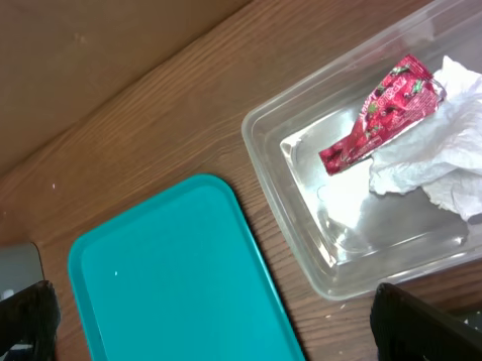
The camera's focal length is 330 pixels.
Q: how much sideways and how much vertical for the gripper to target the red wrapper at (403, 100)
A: right by 7.2 in, then up by 0.4 in
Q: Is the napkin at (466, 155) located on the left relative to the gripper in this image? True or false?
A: false
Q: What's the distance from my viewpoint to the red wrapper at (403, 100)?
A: 12.4 in
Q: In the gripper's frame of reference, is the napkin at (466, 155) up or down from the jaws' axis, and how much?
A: down by 0.9 in
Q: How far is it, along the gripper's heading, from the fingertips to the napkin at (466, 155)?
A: 7.2 in
